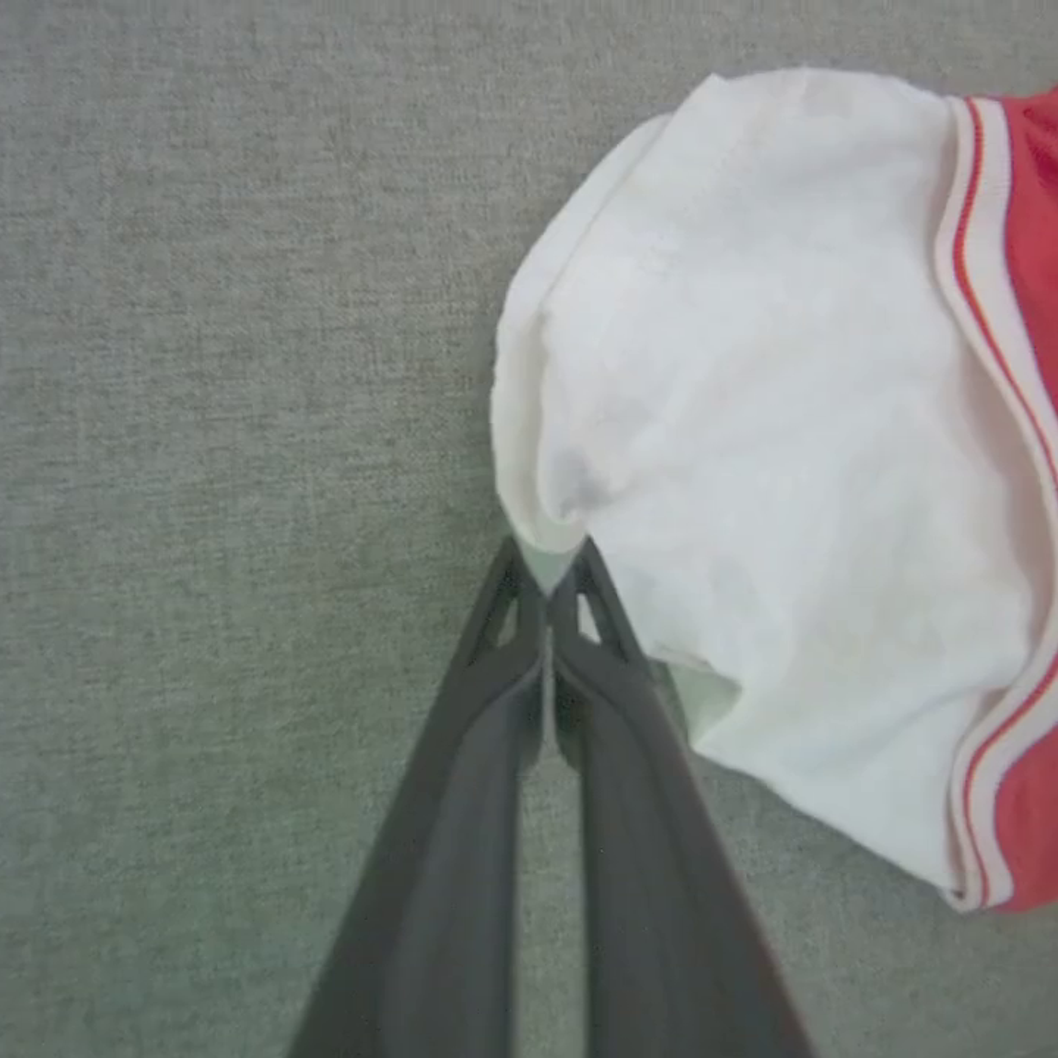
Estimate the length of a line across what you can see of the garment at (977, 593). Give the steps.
True size ≈ 16.1 cm
Endpoints: (977, 99), (977, 905)
Size in pixels = 905 - 99 = 806 px
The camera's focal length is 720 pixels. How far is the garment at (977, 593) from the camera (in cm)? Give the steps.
Depth = focal length · true size / size in pixels = 720 · 16.1 / 806 = 14.4 cm
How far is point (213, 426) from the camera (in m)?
0.125
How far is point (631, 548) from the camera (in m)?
0.121
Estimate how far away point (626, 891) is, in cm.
6.1
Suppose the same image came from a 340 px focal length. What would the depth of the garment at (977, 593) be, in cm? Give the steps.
Depth = focal length · true size / size in pixels = 340 · 16.1 / 806 = 6.8 cm
